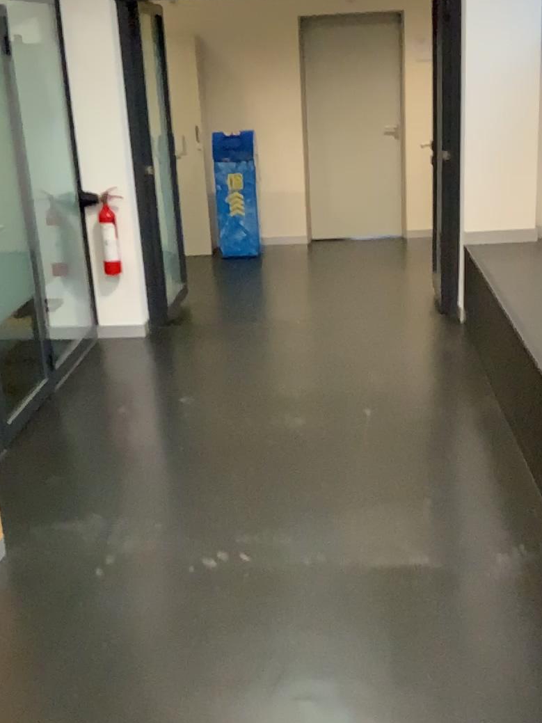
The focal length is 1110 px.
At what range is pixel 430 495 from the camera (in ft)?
14.5

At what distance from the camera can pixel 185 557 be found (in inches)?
155

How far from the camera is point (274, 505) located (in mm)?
4408

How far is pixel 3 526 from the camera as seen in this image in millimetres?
4308

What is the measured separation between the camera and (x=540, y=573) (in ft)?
12.1

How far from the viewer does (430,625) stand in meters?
3.32

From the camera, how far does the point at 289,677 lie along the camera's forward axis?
303 centimetres

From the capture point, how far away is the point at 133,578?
3773 millimetres

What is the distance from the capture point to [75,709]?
9.56ft
